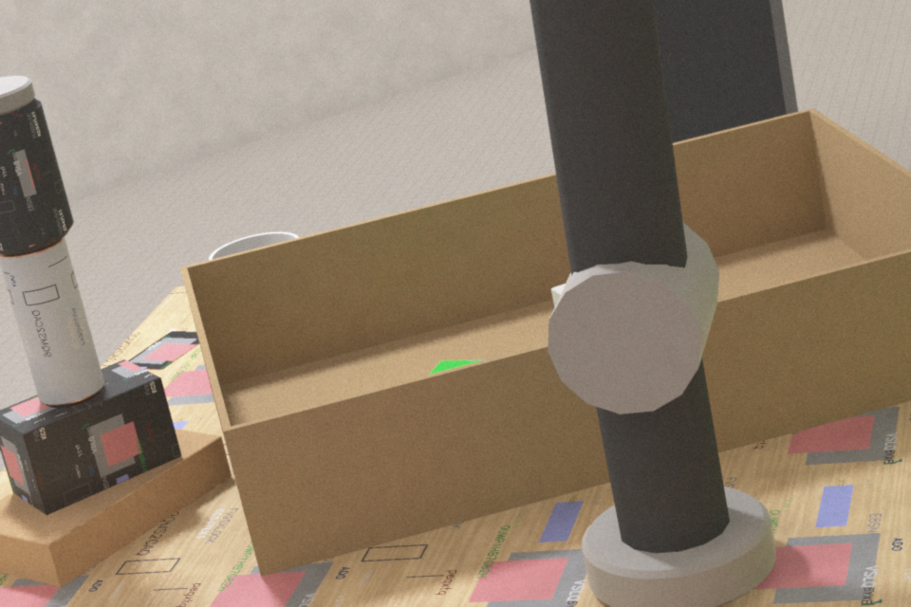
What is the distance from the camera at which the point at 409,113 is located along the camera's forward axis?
5.261m

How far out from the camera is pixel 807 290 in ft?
5.335

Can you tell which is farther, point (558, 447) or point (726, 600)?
point (558, 447)

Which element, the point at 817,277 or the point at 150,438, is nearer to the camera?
the point at 817,277

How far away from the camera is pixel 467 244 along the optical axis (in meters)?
1.982

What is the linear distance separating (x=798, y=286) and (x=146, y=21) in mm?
3671

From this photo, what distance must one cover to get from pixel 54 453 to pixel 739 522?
1.807 feet

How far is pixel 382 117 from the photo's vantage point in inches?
207.74

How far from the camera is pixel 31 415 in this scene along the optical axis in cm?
170.5

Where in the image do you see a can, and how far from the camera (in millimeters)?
(53,324), 1679 millimeters

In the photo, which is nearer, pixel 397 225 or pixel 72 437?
pixel 72 437

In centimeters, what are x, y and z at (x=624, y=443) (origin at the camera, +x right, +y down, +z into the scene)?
(11.1, 9.2, 142.8)

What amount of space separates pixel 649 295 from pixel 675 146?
0.650 meters

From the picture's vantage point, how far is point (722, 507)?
57.47 inches

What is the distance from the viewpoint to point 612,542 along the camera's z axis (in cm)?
147.8

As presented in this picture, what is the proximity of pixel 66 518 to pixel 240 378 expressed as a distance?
32.7cm

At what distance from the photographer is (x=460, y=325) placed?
200.0 centimetres

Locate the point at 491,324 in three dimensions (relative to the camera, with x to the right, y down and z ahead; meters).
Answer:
(0.032, 0.019, 1.987)
